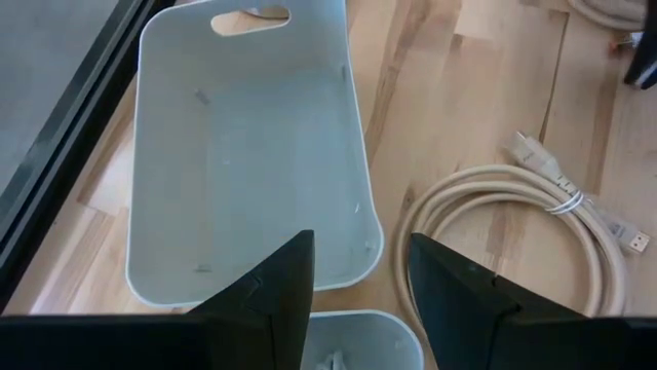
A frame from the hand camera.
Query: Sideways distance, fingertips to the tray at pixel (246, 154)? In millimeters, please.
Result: 81 mm to the left
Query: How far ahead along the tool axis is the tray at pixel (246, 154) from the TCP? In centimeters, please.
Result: Approximately 17.4 cm
